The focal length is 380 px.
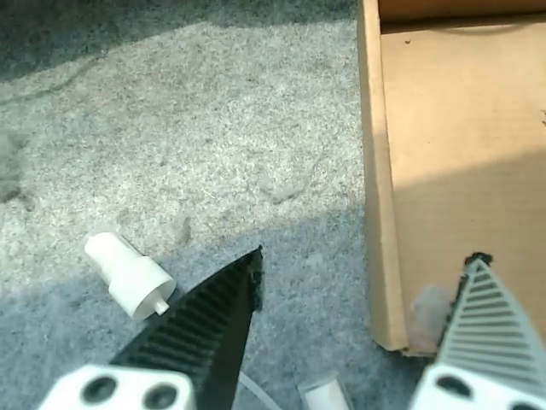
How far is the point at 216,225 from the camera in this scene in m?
0.179

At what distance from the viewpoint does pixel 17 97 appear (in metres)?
0.207

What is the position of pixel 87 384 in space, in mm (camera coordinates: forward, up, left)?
(75, -35, 36)

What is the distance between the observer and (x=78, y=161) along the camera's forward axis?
19.5 centimetres

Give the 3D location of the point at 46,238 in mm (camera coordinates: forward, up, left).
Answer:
(187, -17, 109)

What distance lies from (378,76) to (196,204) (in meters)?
0.097

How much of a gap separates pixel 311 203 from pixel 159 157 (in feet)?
0.257

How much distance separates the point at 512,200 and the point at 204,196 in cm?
13.5

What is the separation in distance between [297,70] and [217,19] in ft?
0.175

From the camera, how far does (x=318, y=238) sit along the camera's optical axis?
17.2cm

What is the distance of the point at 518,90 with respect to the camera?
175 mm

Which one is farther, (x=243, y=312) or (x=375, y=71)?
(x=375, y=71)

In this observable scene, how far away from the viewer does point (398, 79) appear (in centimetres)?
18.2

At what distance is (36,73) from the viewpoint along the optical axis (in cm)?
21.0

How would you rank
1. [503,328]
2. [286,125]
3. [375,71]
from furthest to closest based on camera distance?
[286,125] > [375,71] > [503,328]

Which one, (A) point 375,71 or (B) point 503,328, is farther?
(A) point 375,71

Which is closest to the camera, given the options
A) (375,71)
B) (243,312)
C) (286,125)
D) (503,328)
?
(503,328)

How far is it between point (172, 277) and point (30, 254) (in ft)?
0.238

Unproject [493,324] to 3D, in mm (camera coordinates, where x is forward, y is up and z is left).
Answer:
(91, -28, -52)

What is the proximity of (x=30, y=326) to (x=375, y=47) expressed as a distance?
0.630 feet

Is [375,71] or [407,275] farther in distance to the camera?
[407,275]

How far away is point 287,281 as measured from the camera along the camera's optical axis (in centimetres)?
16.9

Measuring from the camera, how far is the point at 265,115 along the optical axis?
0.618 feet
